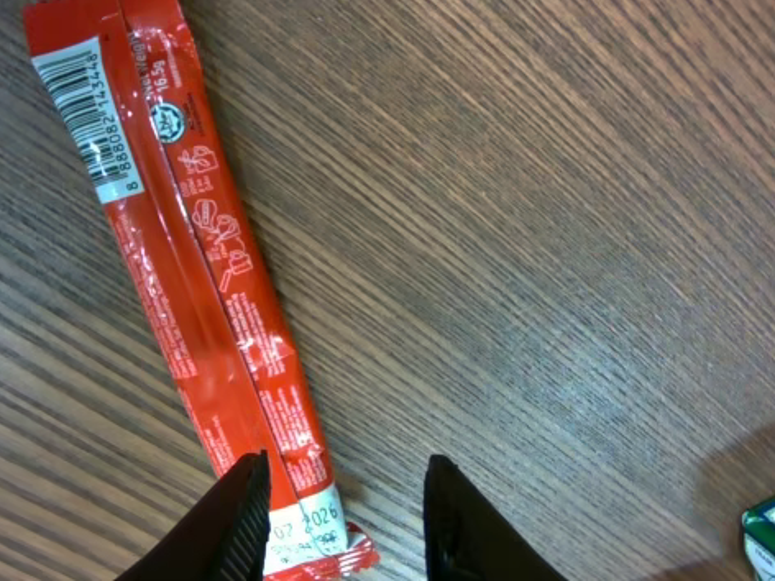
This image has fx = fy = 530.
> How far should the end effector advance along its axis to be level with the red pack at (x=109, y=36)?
About 1.8 in along the axis.
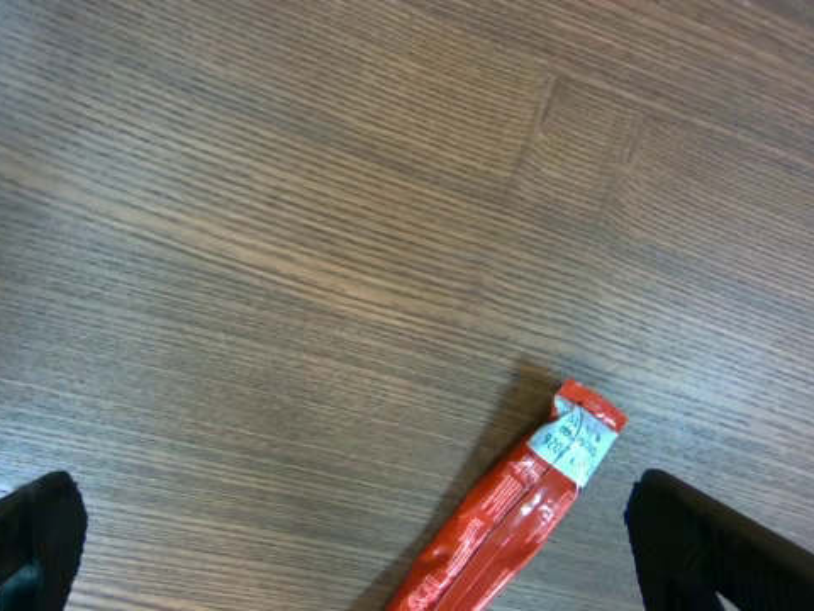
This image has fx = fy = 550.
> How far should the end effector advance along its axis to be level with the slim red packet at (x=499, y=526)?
About 2.8 in along the axis.
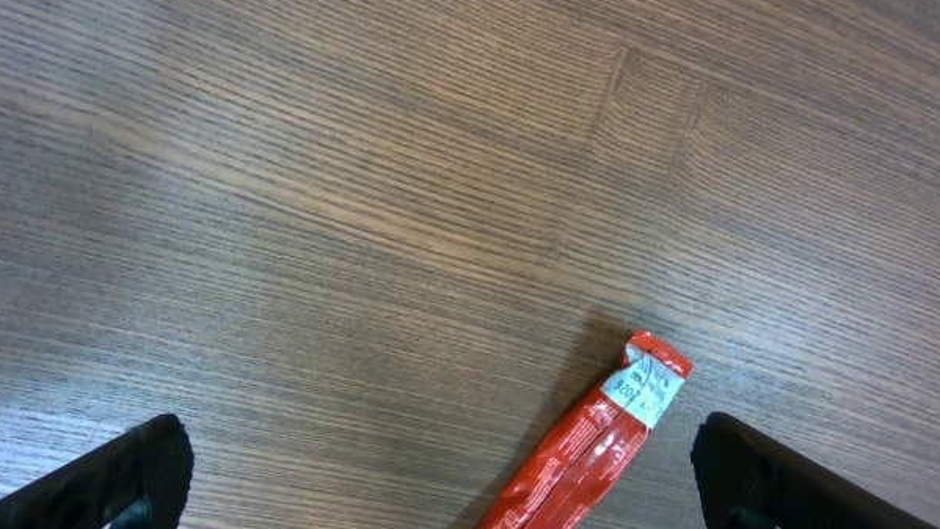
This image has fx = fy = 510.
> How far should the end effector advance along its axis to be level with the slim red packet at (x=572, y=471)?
About 2.8 in along the axis.
